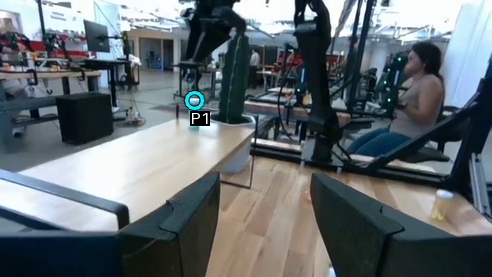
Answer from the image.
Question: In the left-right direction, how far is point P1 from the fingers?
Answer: left: 12.1 centimetres

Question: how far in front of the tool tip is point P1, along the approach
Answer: 41.0 centimetres

